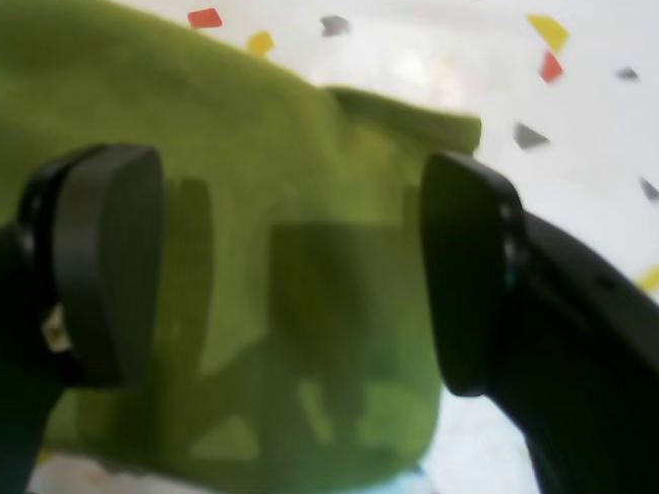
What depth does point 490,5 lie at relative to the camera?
15.6 cm

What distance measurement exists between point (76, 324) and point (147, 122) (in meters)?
0.081

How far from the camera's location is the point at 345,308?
0.510 ft

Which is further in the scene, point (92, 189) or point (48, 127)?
point (48, 127)

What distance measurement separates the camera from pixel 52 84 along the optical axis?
148 mm

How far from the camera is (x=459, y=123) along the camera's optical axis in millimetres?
158

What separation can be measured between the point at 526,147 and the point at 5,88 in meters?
0.146

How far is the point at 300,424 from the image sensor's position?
0.171 meters

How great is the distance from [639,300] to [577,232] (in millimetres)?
91

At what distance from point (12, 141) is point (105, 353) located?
0.094m

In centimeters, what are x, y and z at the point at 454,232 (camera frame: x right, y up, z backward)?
(2.2, 0.3, -10.0)

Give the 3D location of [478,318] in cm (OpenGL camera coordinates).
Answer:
(2.3, -1.1, -9.1)

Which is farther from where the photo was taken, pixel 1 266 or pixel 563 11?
pixel 563 11

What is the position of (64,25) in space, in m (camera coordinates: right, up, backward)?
(-0.077, 0.064, -0.155)

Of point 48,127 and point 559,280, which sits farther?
point 48,127

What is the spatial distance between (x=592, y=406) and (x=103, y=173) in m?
0.076

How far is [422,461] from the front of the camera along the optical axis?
17.1cm

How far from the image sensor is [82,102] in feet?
0.487

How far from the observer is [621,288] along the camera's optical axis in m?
0.078

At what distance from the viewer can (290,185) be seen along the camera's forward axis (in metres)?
0.149

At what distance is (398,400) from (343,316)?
0.032 meters
